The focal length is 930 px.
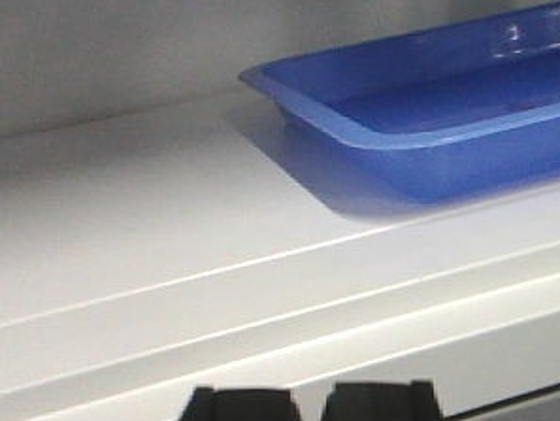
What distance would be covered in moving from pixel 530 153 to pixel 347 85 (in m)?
0.234

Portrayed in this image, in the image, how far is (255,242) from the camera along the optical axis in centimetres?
36.1

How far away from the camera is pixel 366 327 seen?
11.43 inches

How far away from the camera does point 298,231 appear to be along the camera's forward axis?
1.195ft

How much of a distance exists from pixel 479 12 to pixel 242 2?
7.50 inches

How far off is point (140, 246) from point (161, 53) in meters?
0.320

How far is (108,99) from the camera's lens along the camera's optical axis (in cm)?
67.3

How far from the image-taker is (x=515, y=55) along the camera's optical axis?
0.596 meters

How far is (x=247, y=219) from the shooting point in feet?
1.277

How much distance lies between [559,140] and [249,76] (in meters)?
0.227

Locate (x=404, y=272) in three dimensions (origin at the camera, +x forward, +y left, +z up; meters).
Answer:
(0.308, -0.041, -0.021)

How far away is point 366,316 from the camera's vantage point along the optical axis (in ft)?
0.955

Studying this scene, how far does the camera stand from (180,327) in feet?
0.988

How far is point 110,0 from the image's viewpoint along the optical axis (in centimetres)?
65.7

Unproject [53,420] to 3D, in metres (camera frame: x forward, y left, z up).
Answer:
(0.270, 0.065, -0.060)

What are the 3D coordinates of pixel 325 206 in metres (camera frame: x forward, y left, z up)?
(0.387, -0.019, 0.002)

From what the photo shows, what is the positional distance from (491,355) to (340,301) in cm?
4.9

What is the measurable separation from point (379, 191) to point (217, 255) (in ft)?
0.263
